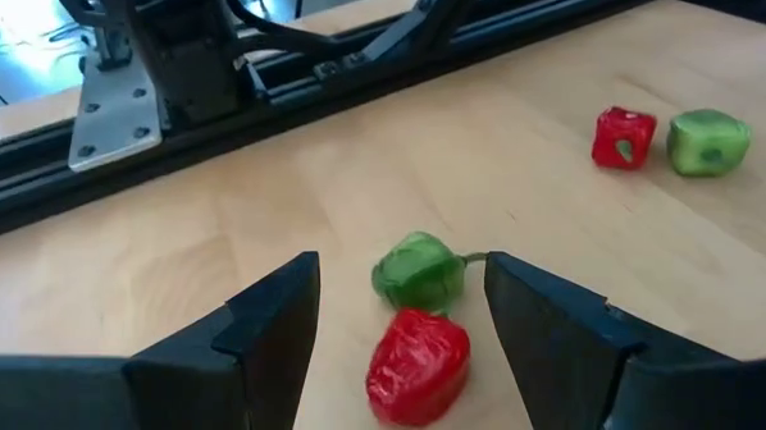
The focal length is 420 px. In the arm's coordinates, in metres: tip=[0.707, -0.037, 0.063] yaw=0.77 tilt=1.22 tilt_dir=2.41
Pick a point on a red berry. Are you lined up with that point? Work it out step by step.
Red berry: at (419, 366)
Going straight down, the gripper lands at: (416, 323)
Offset right in the image ~ -0.001 m
Offset up in the image ~ -0.013 m
Image right, in the arm's axes = (cos(yaw), sin(yaw)) = (cos(0.77), sin(0.77)) = (0.718, 0.696)
Image up, in the arm's axes = (-sin(yaw), cos(yaw)) = (-0.696, 0.718)
Move = offset right * image right + offset up * image up = -0.001 * (0.718, 0.696) + (-0.013) * (-0.696, 0.718) = (0.008, -0.010) m
Goal = tip + move = (0.707, -0.037) + (0.008, -0.010) = (0.715, -0.047) m
Distance to move = sqrt(0.008**2 + (-0.010)**2) = 0.013 m
Lined up (within 0.02 m)? 0.013 < 0.02, so yes
